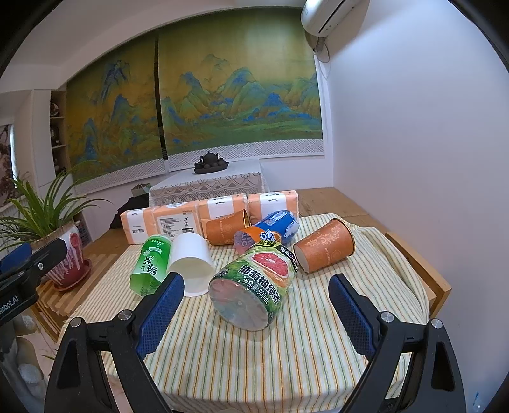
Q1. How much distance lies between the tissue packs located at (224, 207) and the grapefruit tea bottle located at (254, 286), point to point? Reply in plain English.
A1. About 27.0 cm.

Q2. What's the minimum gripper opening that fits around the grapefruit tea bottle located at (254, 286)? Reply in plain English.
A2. Something like 7.3 cm.

